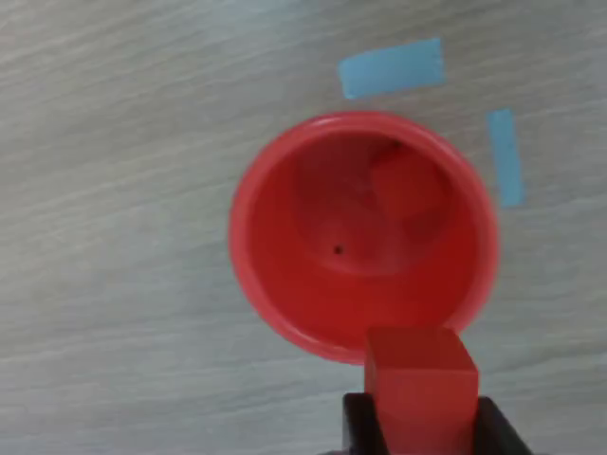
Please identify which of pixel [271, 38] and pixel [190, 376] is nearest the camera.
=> pixel [271, 38]
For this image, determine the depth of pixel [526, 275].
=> 274 mm
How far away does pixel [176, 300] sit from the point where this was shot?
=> 310 mm
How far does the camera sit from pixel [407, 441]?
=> 138 mm
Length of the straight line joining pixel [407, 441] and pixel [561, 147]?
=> 168 mm
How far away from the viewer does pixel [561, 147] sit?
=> 254 mm
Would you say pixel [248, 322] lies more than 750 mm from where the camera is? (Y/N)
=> N
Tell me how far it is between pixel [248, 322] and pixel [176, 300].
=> 40 mm
